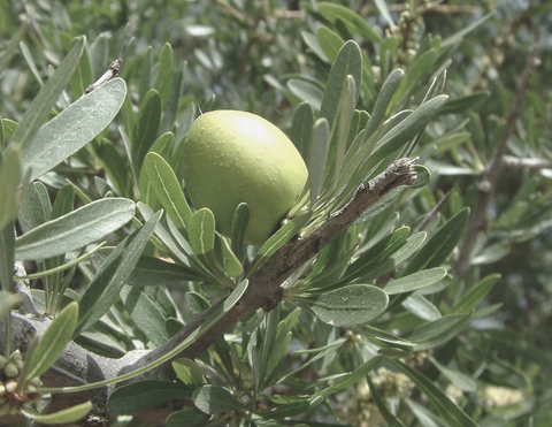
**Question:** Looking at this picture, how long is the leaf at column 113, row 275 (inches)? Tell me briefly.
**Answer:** It measures roughly 1.2 inches.

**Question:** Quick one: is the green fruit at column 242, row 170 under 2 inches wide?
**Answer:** yes

